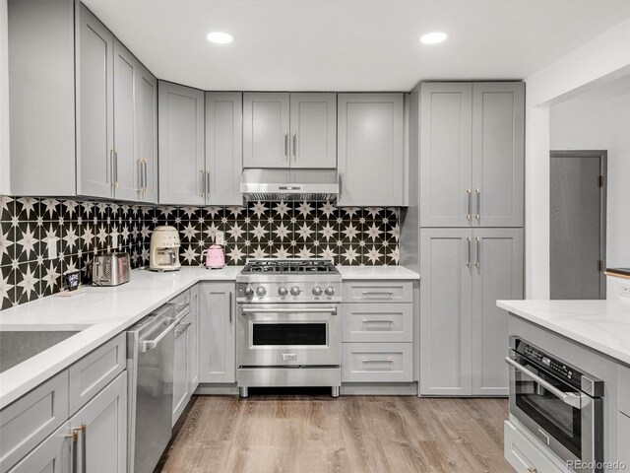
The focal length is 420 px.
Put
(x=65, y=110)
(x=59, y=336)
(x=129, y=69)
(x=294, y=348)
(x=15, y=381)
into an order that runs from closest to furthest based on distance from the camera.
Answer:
1. (x=15, y=381)
2. (x=59, y=336)
3. (x=65, y=110)
4. (x=129, y=69)
5. (x=294, y=348)

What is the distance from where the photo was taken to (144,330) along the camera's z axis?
1.86 metres

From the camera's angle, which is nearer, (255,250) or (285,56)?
(285,56)

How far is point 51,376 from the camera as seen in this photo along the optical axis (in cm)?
119

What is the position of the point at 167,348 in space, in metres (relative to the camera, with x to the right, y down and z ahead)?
(-0.78, 0.59, 2.21)

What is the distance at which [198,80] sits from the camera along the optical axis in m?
3.08

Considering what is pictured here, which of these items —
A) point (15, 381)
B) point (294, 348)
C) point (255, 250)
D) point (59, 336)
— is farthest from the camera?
point (255, 250)

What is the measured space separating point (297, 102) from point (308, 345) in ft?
6.17

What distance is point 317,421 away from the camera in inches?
106

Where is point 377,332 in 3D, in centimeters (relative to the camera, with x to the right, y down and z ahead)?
(47, 71, 311)

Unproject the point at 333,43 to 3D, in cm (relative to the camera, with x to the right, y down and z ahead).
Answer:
(11, -111, 242)

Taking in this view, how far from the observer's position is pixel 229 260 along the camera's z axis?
3.69 meters

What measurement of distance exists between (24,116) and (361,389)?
8.79ft

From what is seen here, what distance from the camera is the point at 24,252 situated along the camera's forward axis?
6.72 feet

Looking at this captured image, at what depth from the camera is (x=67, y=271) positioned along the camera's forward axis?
2422 mm

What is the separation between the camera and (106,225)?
9.77 ft

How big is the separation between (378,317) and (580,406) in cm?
176

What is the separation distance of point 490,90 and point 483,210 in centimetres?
88

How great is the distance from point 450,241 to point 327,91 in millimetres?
1511

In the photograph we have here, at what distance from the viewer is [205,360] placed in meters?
3.04

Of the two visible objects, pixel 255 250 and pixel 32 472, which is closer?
pixel 32 472

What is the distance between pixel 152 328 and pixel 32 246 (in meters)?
0.79

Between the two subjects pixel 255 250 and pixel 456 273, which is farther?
pixel 255 250
